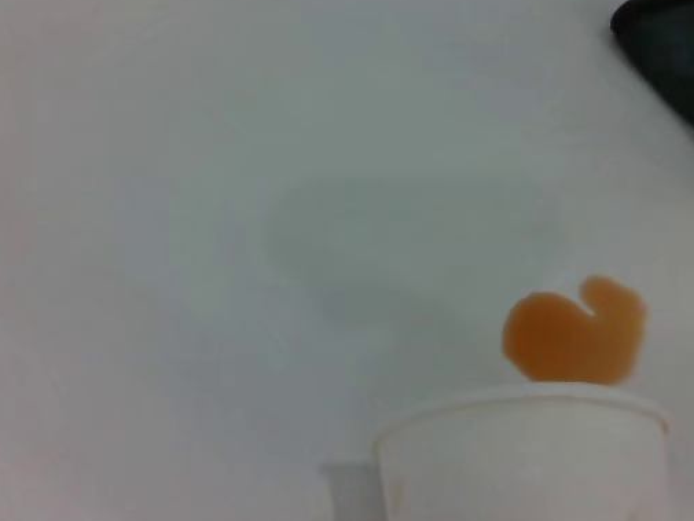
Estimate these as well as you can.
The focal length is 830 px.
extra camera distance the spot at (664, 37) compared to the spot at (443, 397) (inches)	3.7
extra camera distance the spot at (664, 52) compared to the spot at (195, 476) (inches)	4.3
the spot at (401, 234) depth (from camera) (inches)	11.6
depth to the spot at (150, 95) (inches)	12.7
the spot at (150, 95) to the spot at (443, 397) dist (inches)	6.4
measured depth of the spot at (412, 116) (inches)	13.0
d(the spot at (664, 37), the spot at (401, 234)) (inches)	6.0
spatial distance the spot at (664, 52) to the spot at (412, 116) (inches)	4.3
